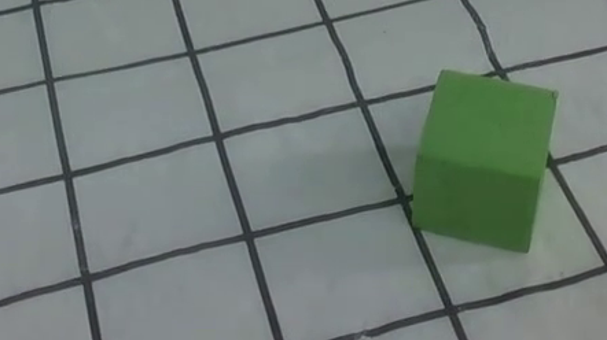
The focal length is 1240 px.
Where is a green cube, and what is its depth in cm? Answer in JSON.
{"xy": [488, 124], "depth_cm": 34.7}
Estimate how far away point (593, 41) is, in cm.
41.5
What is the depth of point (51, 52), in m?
0.423
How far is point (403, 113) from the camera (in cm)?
39.6
